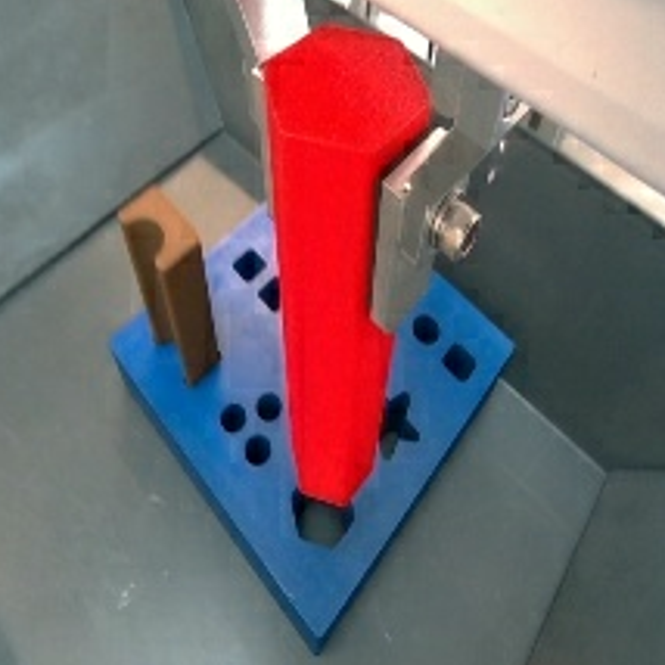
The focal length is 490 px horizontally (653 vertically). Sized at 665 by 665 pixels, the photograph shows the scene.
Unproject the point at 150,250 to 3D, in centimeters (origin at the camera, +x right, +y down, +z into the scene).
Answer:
(-11.7, -4.0, 30.8)

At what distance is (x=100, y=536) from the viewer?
353 millimetres

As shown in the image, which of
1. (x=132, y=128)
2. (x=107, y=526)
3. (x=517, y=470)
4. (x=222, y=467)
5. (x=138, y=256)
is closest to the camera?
(x=138, y=256)

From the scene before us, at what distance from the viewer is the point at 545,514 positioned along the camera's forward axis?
385 millimetres

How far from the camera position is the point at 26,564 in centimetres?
34.0

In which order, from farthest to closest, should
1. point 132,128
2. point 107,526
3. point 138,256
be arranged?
1. point 132,128
2. point 107,526
3. point 138,256

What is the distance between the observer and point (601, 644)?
311 millimetres

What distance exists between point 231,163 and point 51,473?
0.30m

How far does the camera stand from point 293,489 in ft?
1.07

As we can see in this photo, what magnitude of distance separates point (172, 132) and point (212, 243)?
0.12 meters

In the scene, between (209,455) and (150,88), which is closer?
(209,455)

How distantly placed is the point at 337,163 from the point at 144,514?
31.9 cm

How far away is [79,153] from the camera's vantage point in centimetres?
47.4

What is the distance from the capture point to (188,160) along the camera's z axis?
53.9cm

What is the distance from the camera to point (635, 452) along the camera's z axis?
382 millimetres

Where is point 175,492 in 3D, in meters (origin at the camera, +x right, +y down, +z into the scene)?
(-0.122, 0.093, 0.371)

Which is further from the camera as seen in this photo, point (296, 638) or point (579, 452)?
point (579, 452)

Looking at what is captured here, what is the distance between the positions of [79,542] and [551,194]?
0.39 m

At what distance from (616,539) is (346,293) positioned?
0.32m

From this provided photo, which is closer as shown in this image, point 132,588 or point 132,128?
point 132,588

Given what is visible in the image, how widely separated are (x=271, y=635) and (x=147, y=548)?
0.340 ft

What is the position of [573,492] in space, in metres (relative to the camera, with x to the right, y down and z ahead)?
(0.195, 0.098, 0.395)

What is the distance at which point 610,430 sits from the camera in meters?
0.39
